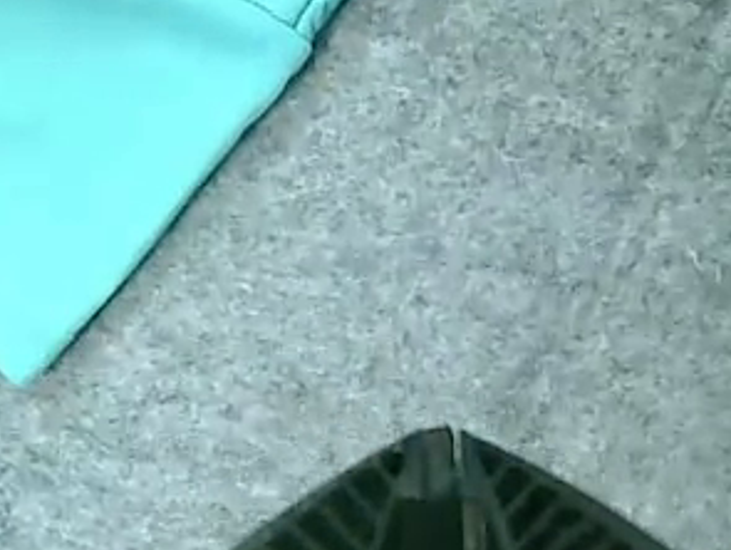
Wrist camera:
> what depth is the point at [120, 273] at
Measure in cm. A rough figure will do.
About 26 cm from the camera.
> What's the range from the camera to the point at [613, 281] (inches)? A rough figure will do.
9 in, roughly.
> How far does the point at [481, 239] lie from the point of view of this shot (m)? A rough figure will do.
It's 0.24 m away.
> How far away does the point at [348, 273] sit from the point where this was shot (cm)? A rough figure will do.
25 cm, roughly.
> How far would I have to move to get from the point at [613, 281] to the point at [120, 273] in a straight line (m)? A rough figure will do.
My estimate is 0.11 m.
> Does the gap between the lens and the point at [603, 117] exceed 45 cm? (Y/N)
N
